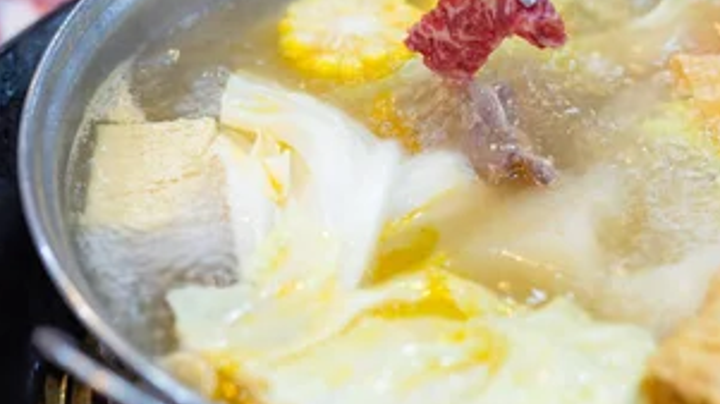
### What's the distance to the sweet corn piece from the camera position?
About 55.7 cm.

